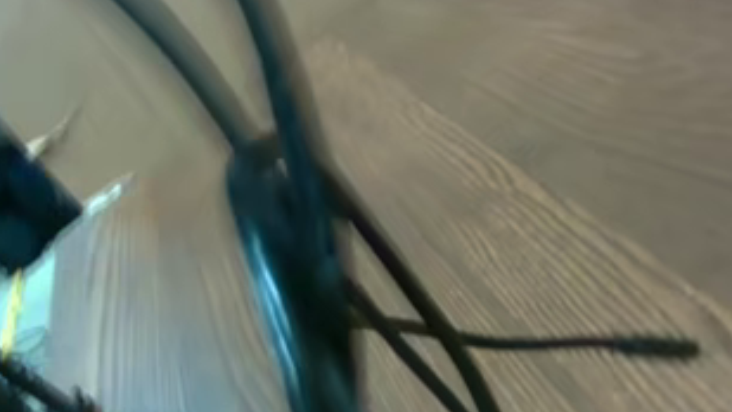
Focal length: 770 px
| nearer the camera, pixel 612,410 or pixel 512,290 | pixel 612,410 |
| camera range to pixel 394,58 (mm) | 798 |
| pixel 86,301 camera distance (mm) | 747 |
| 3D distance between pixel 394,58 and pixel 79,50 (mm) | 393 |
| estimated 3D distance, pixel 612,410 to pixel 512,290 (mm) | 107 |
| pixel 79,50 depth (mm) | 915 |
| measured distance pixel 86,301 to pixel 657,188 (mm) | 546 |
